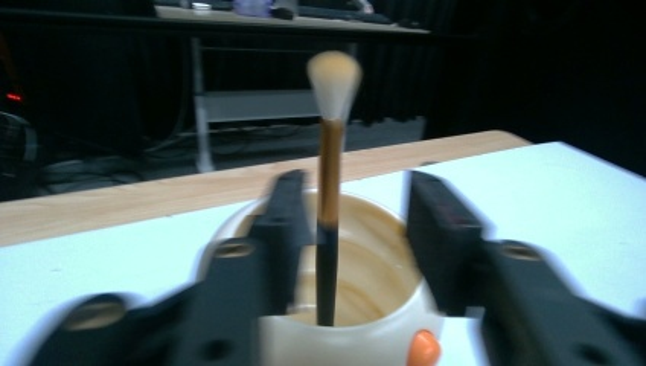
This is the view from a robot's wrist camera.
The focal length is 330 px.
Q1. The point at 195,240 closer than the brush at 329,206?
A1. No

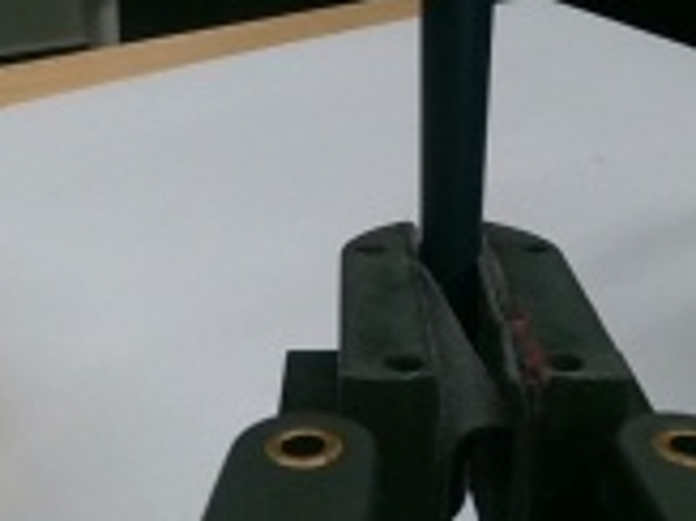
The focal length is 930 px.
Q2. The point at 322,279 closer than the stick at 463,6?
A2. No

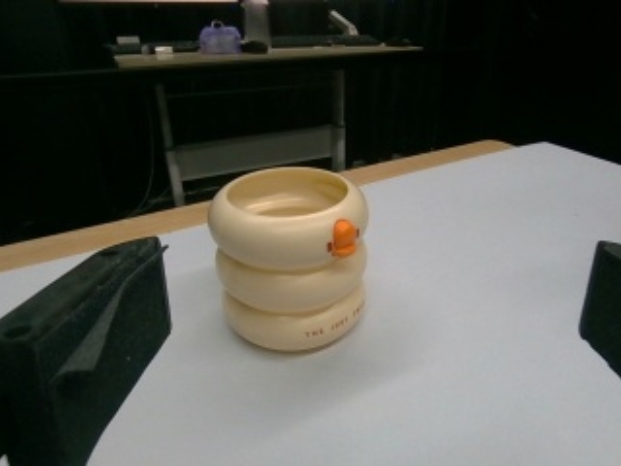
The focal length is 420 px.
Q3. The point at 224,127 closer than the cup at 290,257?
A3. No

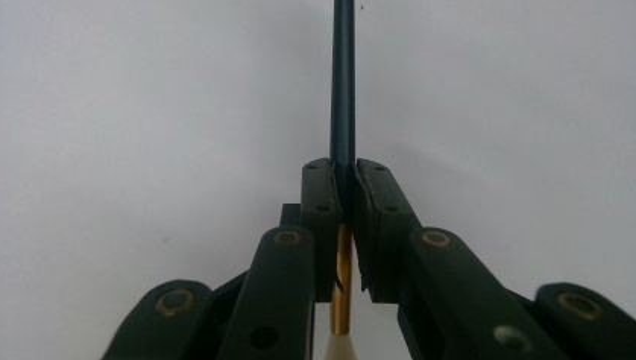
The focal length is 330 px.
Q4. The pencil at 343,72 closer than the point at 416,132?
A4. Yes

